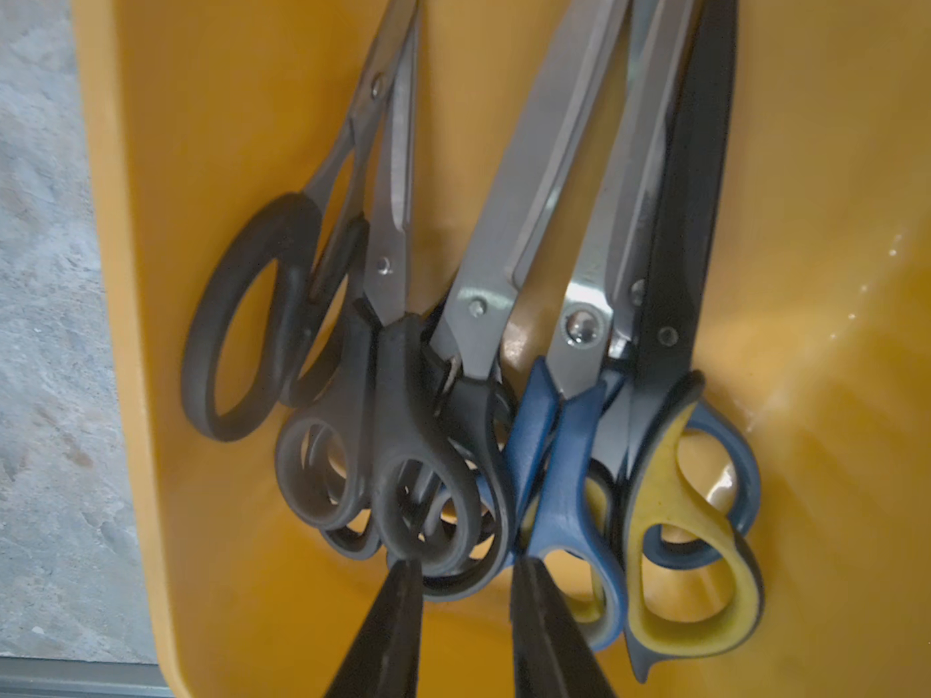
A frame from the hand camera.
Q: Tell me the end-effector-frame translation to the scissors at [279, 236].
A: Left: 3.9 cm, up: 6.0 cm, forward: 2.3 cm
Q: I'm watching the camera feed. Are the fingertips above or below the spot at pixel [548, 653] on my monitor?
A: Above
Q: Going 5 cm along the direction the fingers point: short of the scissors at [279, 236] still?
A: No
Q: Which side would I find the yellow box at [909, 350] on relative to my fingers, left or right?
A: Right
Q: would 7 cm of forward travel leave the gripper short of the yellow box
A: No
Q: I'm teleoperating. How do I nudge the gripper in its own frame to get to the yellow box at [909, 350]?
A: Right: 10.2 cm, up: 3.3 cm, forward: 2.8 cm
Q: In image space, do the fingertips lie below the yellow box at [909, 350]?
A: Yes
